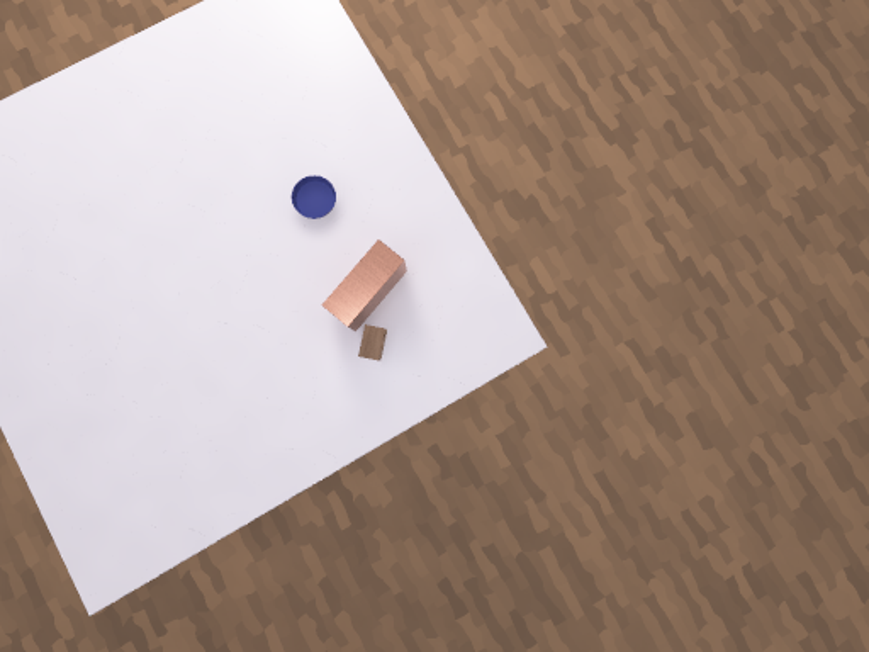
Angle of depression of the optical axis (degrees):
84°
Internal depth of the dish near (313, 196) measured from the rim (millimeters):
14 mm
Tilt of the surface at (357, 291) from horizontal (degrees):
0°
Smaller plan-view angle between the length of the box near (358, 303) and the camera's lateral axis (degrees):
51°
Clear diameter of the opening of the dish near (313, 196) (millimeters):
95 mm
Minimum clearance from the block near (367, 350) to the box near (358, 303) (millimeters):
13 mm
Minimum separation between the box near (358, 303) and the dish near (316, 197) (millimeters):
148 mm
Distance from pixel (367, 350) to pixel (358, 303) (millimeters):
108 mm
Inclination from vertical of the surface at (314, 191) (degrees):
89°
